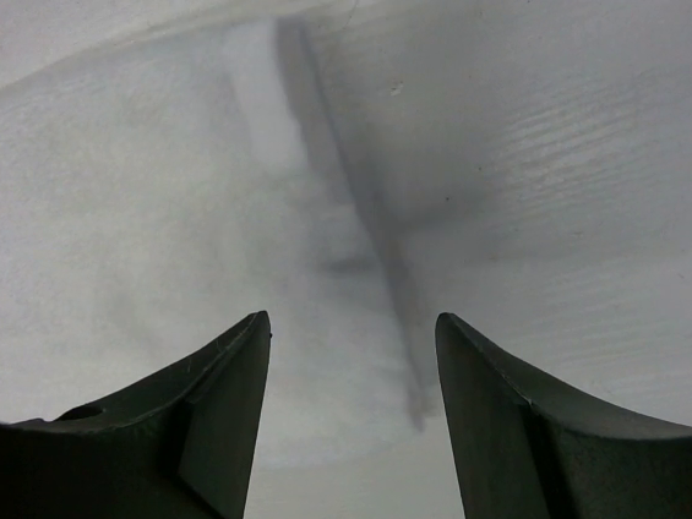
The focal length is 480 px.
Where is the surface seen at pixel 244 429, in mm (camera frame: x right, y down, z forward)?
(-25, 41, 116)

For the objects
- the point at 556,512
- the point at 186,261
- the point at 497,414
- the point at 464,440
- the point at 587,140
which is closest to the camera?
the point at 556,512

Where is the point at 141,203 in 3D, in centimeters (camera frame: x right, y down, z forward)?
(-7.5, -2.0, 17.7)

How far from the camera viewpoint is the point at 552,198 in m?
0.153

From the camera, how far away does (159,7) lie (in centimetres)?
14.6

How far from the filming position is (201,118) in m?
0.159

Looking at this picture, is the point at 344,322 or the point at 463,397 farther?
the point at 344,322

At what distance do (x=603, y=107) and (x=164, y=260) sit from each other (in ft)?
0.522

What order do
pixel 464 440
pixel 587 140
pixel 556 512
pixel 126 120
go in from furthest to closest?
pixel 126 120 → pixel 587 140 → pixel 464 440 → pixel 556 512

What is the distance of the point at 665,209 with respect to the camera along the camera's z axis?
14.8 cm

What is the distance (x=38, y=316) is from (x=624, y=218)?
23.4 centimetres

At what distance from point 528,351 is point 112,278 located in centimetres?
16.6

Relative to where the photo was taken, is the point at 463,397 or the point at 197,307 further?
the point at 197,307

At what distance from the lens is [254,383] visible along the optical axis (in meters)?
0.127

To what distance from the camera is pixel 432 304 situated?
0.177 meters

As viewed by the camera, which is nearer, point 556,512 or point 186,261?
point 556,512

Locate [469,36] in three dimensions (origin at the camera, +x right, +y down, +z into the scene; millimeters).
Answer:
(35, -63, 136)

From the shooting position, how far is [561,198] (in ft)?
0.499

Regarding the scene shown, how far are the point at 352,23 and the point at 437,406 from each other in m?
0.147

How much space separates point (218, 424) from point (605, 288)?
0.444ft

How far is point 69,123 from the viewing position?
16.7cm

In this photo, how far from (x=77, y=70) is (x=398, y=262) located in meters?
0.124

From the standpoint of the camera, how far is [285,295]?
18.5cm
